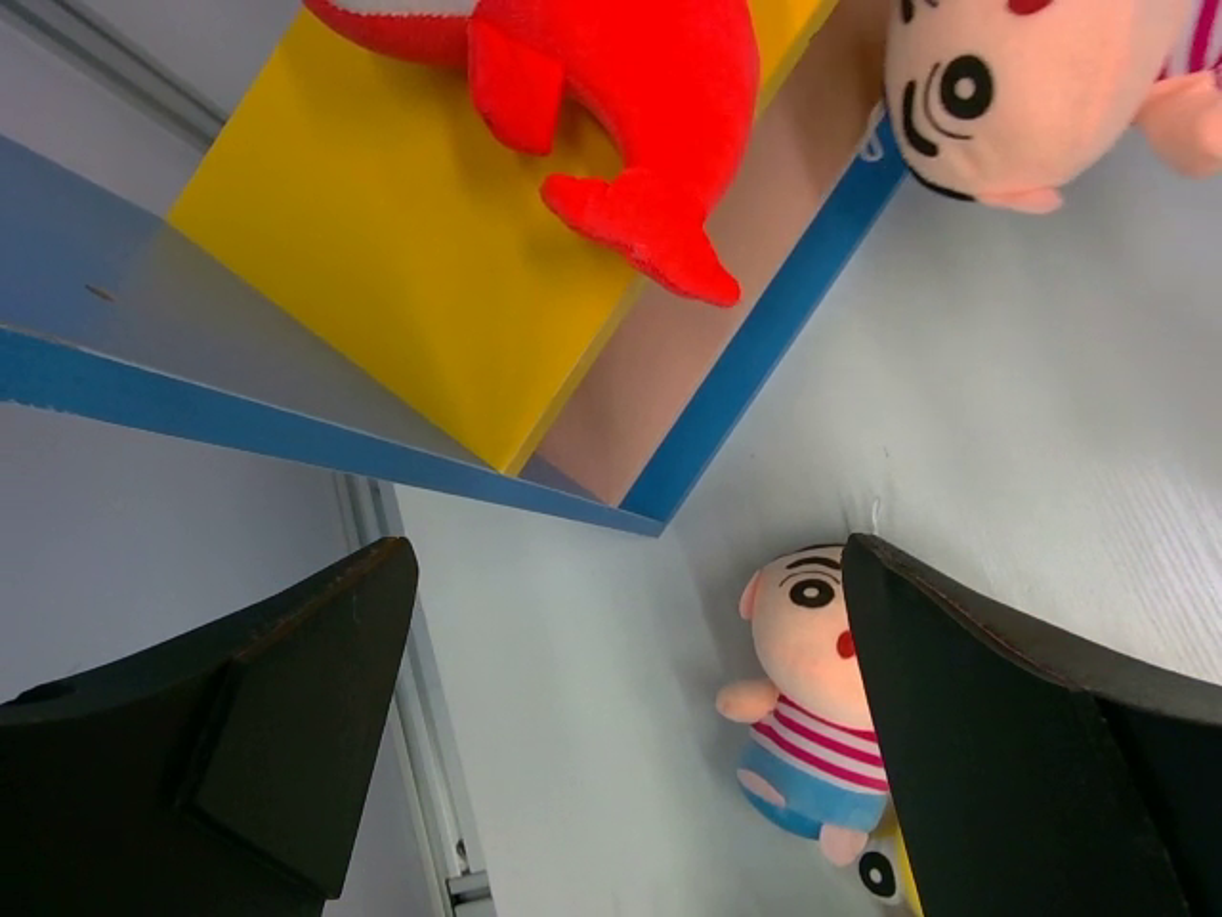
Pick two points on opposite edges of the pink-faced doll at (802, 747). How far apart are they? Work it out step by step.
Actual size ~ 15.7 cm
Edges: (767, 566), (823, 851)
Size in pixels = sqrt((823 - 767)**2 + (851 - 566)**2) = 290 px
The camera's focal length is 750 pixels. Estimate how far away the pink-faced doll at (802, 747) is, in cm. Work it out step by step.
Distance from the camera = focal length * actual size / size in pixels = 750 * 15.7 / 290 = 40.6 cm
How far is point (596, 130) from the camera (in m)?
0.260
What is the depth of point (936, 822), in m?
0.103
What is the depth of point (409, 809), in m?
0.564
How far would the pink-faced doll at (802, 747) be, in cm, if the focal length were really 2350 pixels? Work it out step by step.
Distance from the camera = focal length * actual size / size in pixels = 2350 * 15.7 / 290 = 127.2 cm
